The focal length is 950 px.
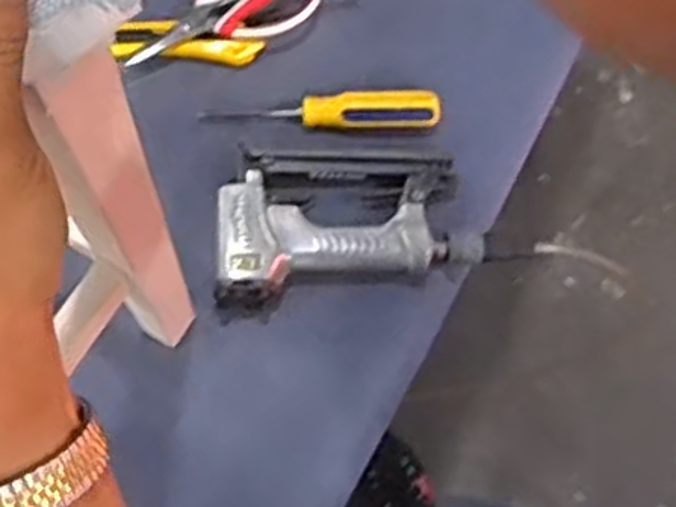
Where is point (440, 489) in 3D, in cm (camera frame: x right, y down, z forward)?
(15.1, 35.2, 146.4)

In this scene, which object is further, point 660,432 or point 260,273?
point 660,432

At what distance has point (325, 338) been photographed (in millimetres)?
768

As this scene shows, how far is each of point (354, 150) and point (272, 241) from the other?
0.356 feet

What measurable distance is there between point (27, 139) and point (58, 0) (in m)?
0.04

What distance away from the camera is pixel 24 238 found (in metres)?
0.26

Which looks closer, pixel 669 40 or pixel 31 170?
pixel 31 170

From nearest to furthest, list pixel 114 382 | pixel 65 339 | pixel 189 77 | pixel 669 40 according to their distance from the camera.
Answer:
pixel 669 40
pixel 65 339
pixel 114 382
pixel 189 77

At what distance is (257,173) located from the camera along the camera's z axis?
75.3 cm

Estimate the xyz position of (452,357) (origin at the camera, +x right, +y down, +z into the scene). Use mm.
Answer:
(183, 167, 1569)

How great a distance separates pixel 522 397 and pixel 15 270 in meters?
1.30

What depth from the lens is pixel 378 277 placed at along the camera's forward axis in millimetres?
759

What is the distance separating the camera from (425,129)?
802 mm

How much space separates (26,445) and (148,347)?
1.523 ft

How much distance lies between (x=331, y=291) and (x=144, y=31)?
10.91 inches

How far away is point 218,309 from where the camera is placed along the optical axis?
29.67 inches

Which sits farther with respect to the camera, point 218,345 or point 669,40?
point 218,345

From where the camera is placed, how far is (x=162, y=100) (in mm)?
811

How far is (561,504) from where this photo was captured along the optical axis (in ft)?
4.90

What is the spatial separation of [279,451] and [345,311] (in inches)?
4.87

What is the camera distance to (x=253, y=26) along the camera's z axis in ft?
2.67

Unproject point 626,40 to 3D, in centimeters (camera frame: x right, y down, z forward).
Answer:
(9.0, -6.7, 30.4)

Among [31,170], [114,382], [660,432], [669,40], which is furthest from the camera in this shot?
[660,432]
